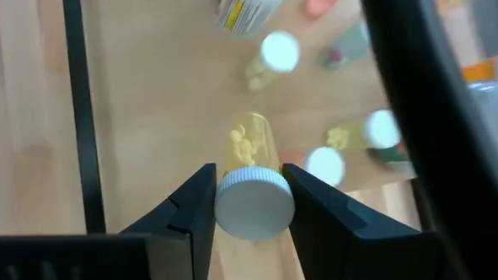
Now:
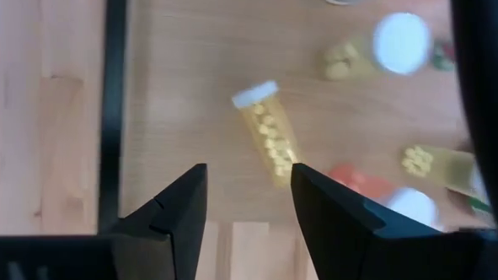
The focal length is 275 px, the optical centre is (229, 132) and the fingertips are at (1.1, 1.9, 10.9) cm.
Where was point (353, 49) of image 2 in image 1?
[260, 65]
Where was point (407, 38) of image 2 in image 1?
[285, 48]
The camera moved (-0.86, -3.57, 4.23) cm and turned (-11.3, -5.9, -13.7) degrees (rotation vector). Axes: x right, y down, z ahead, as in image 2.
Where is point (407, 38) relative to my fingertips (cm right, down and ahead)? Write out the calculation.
Same point in image 1: (285, 48)
Lens distortion: small
Without the rotation = (285, 48) rotated by (11.3, 5.9, 13.7) degrees = (349, 2)
Disparity in x = 349 - 407 = -58 px
Pixels from centre = 349 - 229 = 120 px
Depth = (focal length · move right - pixels from centre · move ahead) / disparity = (275 · (-0.86) - 120 · 4.23) / (-58) = (-236.5 - 507.6) / (-58) = -744.1 / (-58) = 12.8 cm
Right of the camera = (x - centre x) · depth / focal length = (407 - 229) · 12.8 / 275 = 8.3 cm
Down from the camera = (y - centre y) · depth / focal length = (38 - 132) · 12.8 / 275 = -4.4 cm
From the fingertips = (right, down, depth) - fingertips = (8.3, -4.4, 12.8) - (1.1, 1.9, 10.9) = (7.2, -6.3, 1.9) cm
Would the fingertips close on that exact spot? no
